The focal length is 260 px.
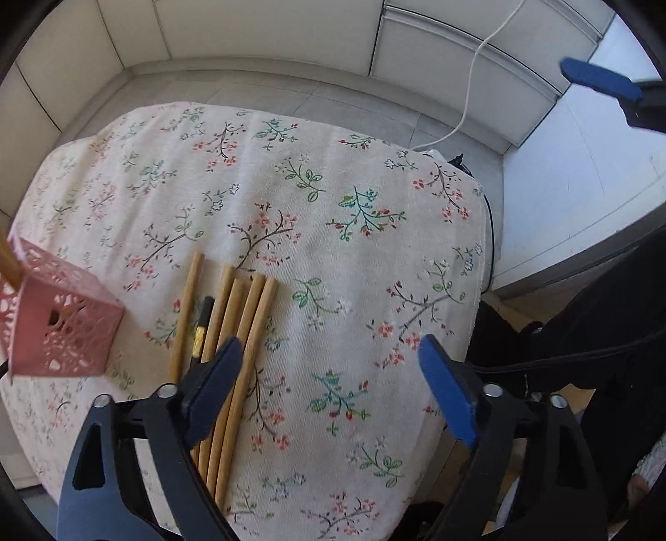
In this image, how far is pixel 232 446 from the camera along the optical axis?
0.131 meters

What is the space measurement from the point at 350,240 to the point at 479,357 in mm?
342

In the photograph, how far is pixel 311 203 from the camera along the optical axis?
0.614 ft

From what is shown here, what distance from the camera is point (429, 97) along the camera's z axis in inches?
19.64

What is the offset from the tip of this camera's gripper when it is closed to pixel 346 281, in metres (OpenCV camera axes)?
(0.009, -0.029, 0.040)

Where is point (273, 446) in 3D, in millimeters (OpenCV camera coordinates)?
(-39, 114, 136)

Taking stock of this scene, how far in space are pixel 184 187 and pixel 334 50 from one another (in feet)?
1.852

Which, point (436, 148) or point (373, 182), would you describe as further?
point (436, 148)

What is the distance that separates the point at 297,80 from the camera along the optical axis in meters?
0.611

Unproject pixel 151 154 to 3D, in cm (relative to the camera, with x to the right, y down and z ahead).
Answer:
(-18.6, -12.1, 19.4)

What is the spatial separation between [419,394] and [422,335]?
0.134 feet

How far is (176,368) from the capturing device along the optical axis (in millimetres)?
140

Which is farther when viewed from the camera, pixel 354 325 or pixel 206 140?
pixel 206 140

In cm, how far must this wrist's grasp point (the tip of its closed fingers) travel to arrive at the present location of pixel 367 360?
4.0

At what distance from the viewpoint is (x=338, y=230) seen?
18.1 cm

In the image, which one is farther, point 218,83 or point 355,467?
point 218,83

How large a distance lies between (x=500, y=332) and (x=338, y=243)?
36.9cm

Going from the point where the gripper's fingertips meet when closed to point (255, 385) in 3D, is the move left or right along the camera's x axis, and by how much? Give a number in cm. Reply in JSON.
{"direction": "left", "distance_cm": 4.9}

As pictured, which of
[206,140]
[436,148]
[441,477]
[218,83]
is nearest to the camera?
[206,140]

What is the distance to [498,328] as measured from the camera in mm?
377

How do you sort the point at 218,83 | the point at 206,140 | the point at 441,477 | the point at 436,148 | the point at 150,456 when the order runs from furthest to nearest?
the point at 218,83 → the point at 436,148 → the point at 441,477 → the point at 206,140 → the point at 150,456

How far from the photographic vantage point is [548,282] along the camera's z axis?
12.76 inches

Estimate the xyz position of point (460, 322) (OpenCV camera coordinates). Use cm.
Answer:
(9.2, 3.6, 16.7)

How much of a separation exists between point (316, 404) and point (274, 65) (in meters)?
0.836

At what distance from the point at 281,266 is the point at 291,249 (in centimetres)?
1.4

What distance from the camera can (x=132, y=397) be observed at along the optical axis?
5.26 inches

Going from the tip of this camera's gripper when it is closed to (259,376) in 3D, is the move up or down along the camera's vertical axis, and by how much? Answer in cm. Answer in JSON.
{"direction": "down", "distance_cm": 3.2}
